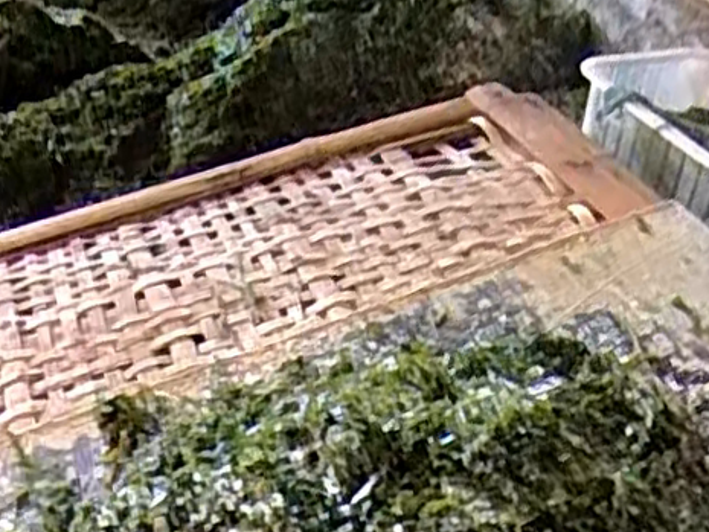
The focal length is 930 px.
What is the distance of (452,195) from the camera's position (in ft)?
2.587

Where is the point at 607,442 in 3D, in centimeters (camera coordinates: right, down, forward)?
(13.8, 9.8, 52.1)

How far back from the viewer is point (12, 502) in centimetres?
54.9

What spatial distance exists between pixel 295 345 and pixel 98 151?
50.7 centimetres

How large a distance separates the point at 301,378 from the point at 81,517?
16.3 centimetres

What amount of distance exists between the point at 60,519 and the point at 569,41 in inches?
35.31

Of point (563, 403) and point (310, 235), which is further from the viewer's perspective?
point (310, 235)

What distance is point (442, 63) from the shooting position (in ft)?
3.697

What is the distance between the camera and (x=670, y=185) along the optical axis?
852 mm

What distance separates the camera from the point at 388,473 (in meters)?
0.490

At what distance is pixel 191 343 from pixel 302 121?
41.6cm

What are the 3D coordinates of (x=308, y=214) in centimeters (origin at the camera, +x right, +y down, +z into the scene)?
(-4.0, -4.4, 80.3)

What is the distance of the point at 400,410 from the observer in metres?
0.519

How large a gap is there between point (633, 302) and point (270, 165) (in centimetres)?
36.4

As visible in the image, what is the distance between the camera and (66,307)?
73.2cm

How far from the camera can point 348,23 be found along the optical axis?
1054 mm

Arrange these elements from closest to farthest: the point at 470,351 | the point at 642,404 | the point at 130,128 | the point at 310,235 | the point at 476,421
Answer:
the point at 476,421, the point at 642,404, the point at 470,351, the point at 310,235, the point at 130,128

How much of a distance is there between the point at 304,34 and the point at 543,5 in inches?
13.93

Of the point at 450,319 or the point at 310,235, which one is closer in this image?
the point at 450,319

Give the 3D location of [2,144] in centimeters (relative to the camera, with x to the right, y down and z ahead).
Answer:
(-40.3, -14.0, 103.5)

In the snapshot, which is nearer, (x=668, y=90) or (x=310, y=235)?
(x=310, y=235)

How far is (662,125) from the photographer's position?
2.780 ft

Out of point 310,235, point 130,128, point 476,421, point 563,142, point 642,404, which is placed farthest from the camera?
point 130,128
